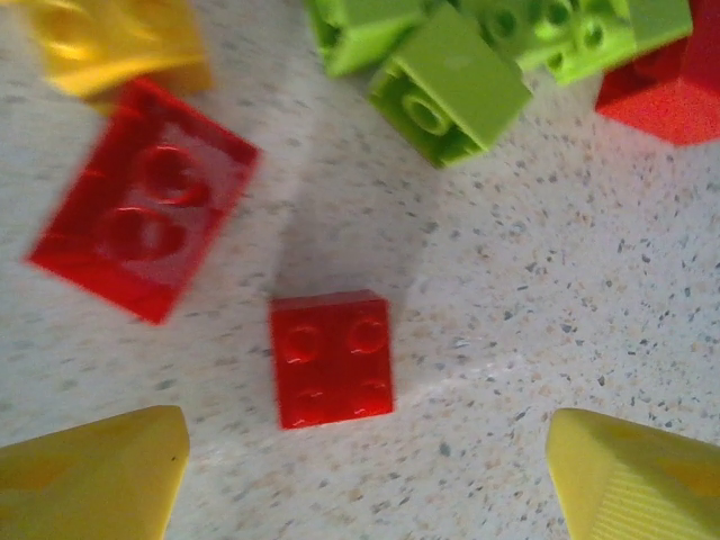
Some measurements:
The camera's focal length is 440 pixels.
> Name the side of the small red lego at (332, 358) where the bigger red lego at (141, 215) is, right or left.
Left
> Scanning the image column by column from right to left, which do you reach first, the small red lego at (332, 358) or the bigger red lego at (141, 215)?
The small red lego
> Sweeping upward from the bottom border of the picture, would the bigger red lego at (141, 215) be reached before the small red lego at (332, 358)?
No
